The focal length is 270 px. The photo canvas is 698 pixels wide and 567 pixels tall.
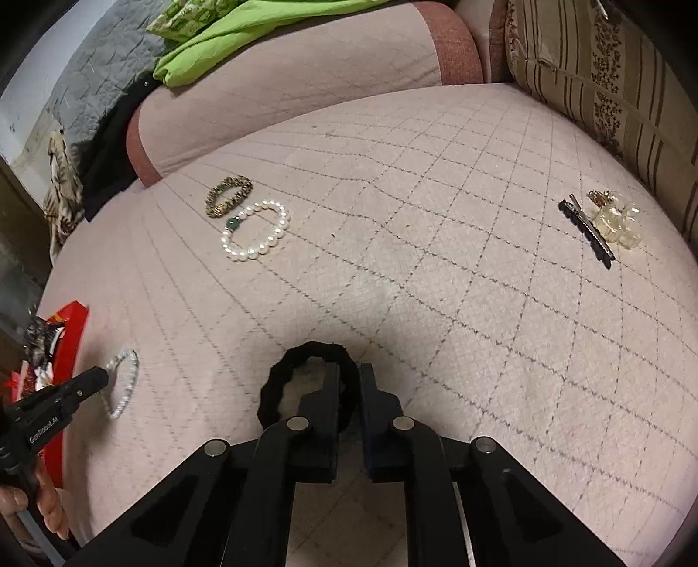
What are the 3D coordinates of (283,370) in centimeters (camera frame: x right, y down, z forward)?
(-3.4, 3.9, 14.2)

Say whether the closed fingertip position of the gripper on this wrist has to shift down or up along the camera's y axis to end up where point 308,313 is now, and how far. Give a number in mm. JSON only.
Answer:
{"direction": "up", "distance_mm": 29}

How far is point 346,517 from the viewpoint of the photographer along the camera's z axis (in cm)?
9.4

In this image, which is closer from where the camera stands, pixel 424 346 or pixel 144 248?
pixel 424 346

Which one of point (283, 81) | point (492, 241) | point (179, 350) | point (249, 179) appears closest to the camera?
point (492, 241)

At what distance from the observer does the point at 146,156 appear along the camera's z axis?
41.0 cm

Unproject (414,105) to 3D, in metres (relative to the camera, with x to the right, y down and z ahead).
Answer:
(0.095, -0.269, 0.287)

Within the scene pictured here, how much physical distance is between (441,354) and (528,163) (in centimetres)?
20.1

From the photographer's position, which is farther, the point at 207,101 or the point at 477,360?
the point at 207,101

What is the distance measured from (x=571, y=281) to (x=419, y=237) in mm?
105

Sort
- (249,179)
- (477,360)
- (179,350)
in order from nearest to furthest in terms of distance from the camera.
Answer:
(477,360), (179,350), (249,179)

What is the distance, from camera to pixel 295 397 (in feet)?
0.436

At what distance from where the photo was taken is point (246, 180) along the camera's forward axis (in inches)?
10.15

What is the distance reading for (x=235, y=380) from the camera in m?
0.149

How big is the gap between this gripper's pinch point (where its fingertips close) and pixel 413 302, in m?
0.054

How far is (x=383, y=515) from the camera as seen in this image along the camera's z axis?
91 millimetres

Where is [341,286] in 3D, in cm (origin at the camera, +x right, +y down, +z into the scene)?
(-0.2, -0.9, 16.5)

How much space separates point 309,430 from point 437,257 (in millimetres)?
126

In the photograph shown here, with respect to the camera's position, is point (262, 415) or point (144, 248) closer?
point (262, 415)

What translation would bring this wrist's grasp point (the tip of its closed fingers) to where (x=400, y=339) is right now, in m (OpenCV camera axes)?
(0.028, -0.016, 0.007)

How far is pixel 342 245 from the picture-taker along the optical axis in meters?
0.182

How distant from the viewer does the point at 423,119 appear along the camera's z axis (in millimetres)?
255

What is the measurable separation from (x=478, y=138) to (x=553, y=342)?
0.217 m

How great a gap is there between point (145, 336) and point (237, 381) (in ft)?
0.418

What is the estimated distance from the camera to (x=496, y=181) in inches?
6.90

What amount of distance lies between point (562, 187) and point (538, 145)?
7.9 centimetres

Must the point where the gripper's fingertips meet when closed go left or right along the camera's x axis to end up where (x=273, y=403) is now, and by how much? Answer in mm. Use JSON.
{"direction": "left", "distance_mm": 39}
